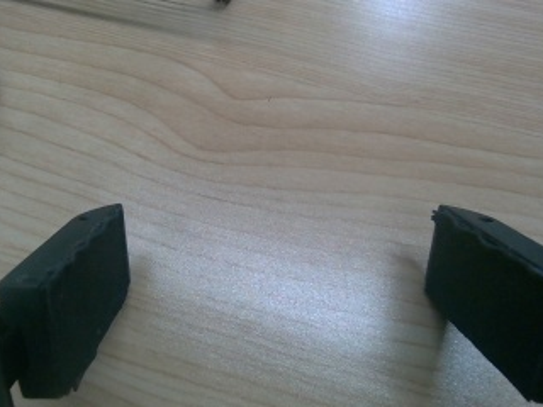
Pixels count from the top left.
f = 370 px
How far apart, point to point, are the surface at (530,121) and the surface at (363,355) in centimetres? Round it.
Approx. 10 centimeters
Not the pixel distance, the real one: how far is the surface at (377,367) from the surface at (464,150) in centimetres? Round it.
Approx. 8 centimeters
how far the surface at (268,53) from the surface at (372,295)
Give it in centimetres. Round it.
Approx. 10 centimeters
